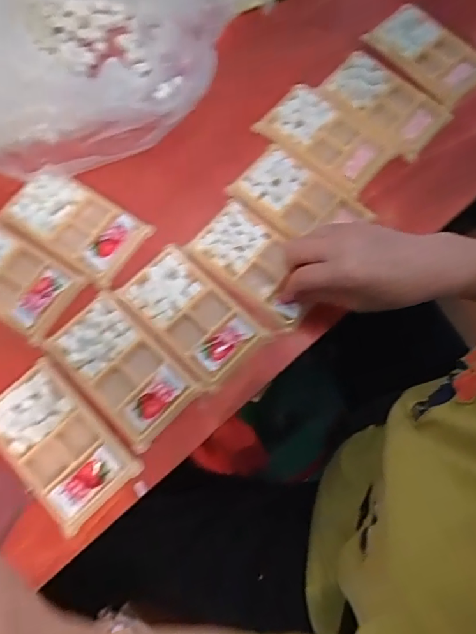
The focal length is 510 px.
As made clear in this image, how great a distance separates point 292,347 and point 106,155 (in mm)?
286

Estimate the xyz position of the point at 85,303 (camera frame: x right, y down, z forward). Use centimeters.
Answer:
(-14.9, -1.3, 49.6)

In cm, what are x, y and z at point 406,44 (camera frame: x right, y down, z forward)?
(19.9, -32.2, 60.2)

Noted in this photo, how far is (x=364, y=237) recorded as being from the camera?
0.43 meters

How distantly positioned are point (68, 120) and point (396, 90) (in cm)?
35.9

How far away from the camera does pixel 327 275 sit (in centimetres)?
43.1

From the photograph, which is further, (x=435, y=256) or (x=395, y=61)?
(x=395, y=61)

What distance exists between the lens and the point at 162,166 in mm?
542

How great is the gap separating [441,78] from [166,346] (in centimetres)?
44.0

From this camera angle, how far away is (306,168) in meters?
0.54

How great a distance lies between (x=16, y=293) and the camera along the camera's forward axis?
0.49 metres

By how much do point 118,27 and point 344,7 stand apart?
27.7 cm

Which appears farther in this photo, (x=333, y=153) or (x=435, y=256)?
(x=333, y=153)

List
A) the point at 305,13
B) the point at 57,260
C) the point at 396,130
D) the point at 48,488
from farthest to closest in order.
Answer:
the point at 305,13 → the point at 396,130 → the point at 57,260 → the point at 48,488

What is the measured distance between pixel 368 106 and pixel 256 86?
0.13 metres

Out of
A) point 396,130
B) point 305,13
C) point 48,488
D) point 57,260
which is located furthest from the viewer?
point 305,13

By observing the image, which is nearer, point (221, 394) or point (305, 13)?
point (221, 394)

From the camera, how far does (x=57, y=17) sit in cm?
58.6

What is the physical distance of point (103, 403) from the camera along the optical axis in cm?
46.3

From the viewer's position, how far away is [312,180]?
1.755 feet

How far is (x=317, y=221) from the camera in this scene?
524 mm

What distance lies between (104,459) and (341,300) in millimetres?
247

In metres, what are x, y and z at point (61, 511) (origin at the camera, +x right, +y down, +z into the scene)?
(-0.148, 0.163, 0.426)
